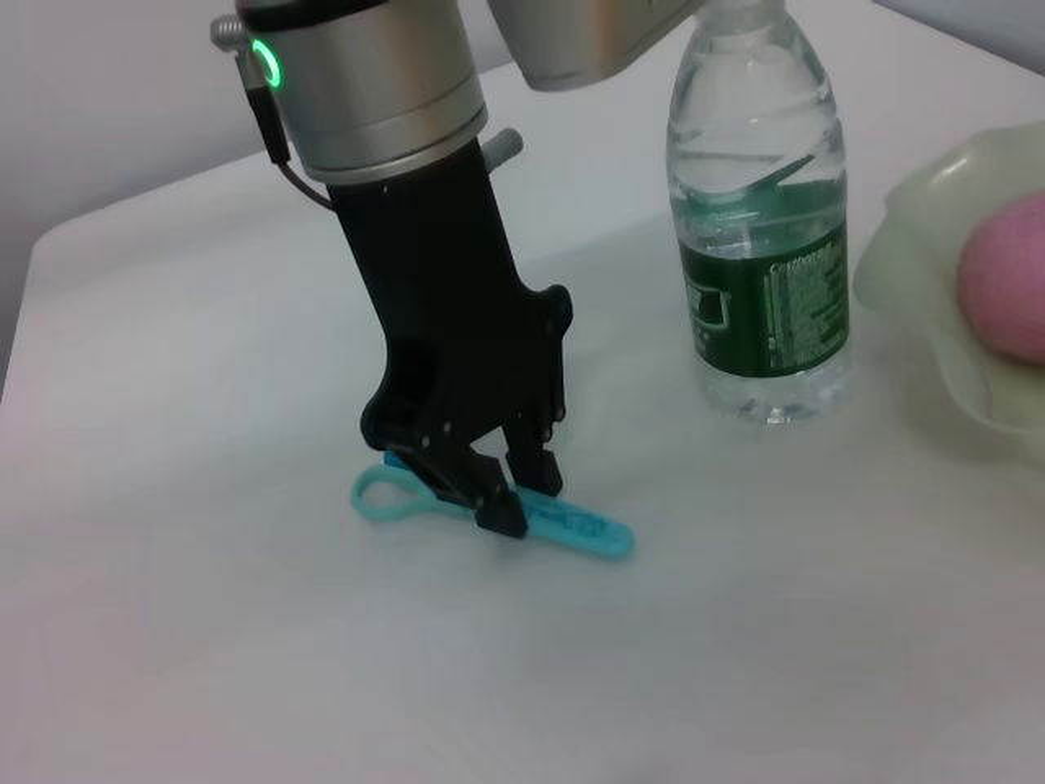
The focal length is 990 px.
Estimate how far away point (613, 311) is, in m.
0.471
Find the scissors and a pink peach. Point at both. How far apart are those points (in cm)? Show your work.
Scissors: at (564, 525), depth ≈ 36.1 cm
Pink peach: at (1013, 278), depth ≈ 35.4 cm
Gap in the image plane ≈ 18.2 cm
Depth gap = 36.1 - 35.4 = 0.7 cm
Straight-line distance = √(gap in the image plane² + depth gap²) = √(18.2² + 0.7²) = 18.2 cm
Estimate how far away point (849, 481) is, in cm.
35.7
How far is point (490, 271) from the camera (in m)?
0.300
